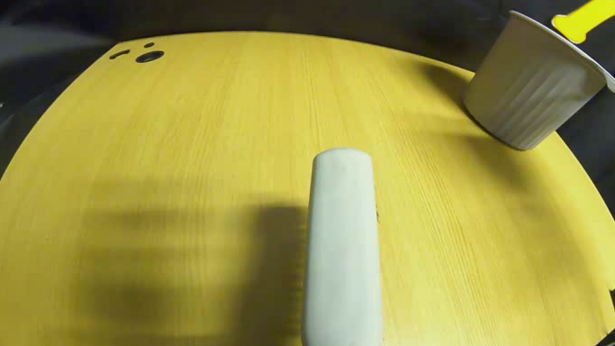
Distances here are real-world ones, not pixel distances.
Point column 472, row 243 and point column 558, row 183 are 33 cm apart.
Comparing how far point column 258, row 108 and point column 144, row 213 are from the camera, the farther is point column 258, row 108.
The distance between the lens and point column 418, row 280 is 22 cm.
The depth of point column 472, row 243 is 26 cm.
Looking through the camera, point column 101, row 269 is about 18 cm away.
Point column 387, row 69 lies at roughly 51 cm from the camera.
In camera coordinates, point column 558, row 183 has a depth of 39 cm.
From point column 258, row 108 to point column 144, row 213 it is 20 cm.
